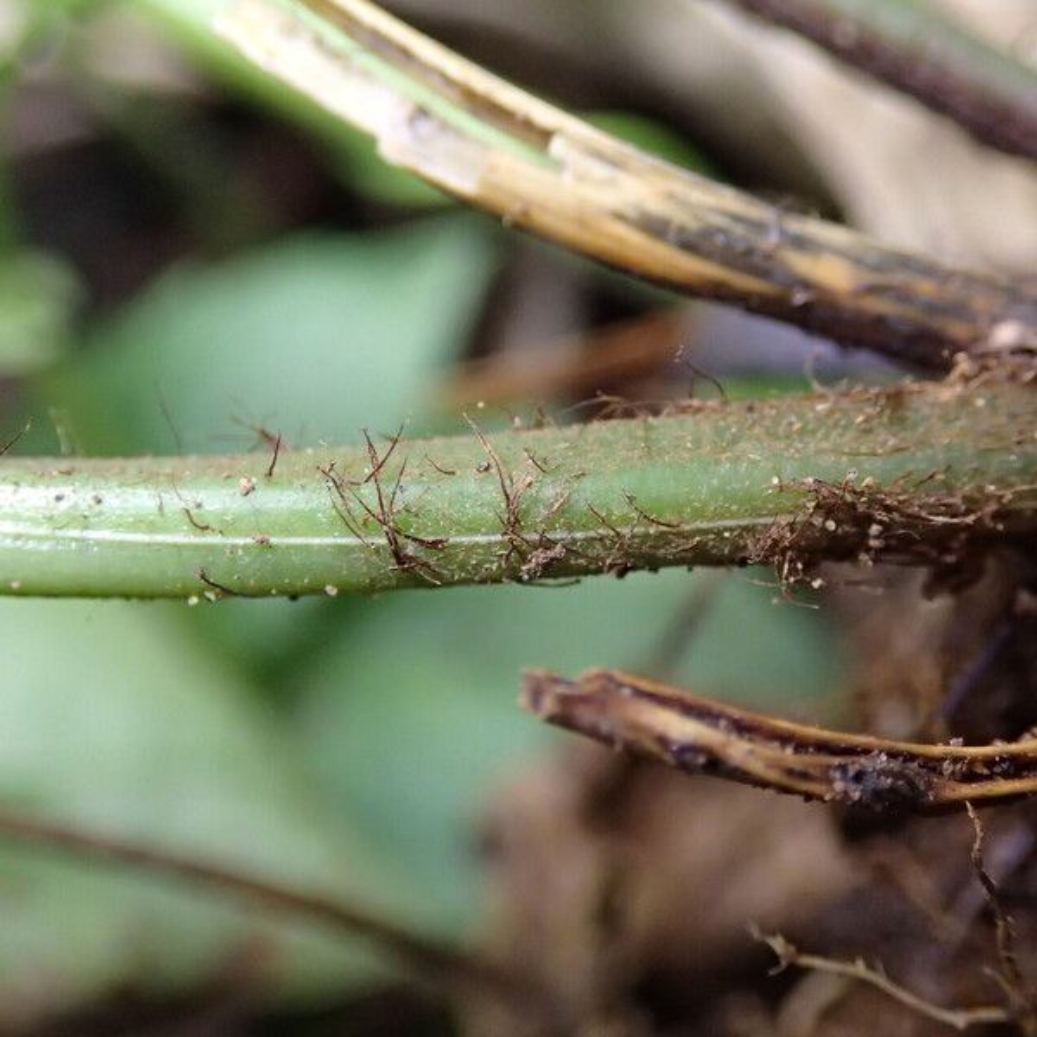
The camera is separated from the brown scale on stem @ column 382, row 510 by 8cm.
The distance of the brown stalk fragment @ column 880, row 984 from the brown scale on stem @ column 382, row 510 is about 3cm.
The image puts the brown stalk fragment @ column 880, row 984 at a depth of 9cm.
Measured in 3D, the distance from point column 984, row 528 to point column 560, row 472 is 2cm.
Along the camera's viewing axis, point column 984, row 528 is 8cm out.
The scene depth at point column 977, row 671 is 9cm.
The camera is separated from point column 712, row 735 by 8cm.
